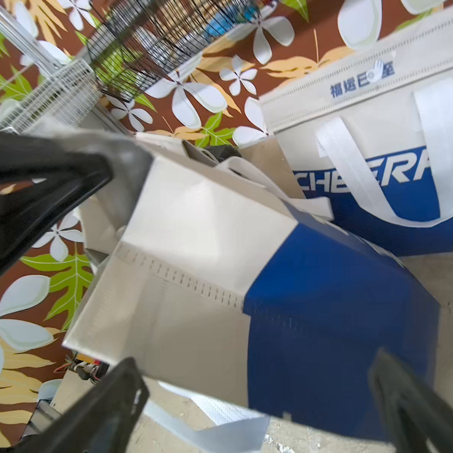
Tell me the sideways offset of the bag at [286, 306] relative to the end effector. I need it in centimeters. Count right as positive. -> 2
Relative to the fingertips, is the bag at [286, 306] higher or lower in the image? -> higher
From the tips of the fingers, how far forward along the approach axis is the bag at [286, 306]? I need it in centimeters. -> 6
